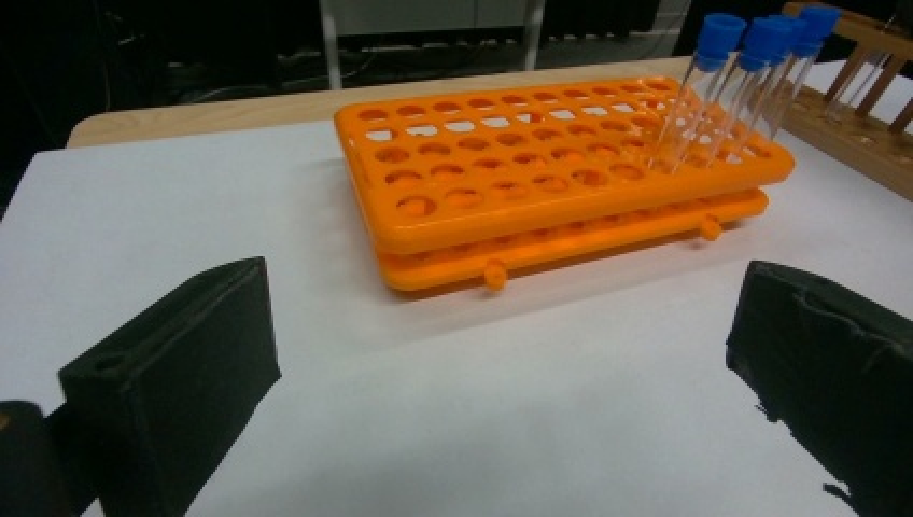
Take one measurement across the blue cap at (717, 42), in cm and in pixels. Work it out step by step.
True size ≈ 1.5 cm
Endpoints: (698, 36), (732, 48)
Size in pixels = √((732 - 698)² + (48 - 36)²) = 36 px
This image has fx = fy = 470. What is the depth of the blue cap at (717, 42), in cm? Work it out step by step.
Depth = focal length · true size / size in pixels = 470 · 1.5 / 36 = 19.6 cm
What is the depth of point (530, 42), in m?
1.761
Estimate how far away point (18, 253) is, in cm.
24.0
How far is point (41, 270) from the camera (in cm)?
23.3
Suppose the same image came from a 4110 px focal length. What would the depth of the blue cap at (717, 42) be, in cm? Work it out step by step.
Depth = focal length · true size / size in pixels = 4110 · 1.5 / 36 = 171.2 cm
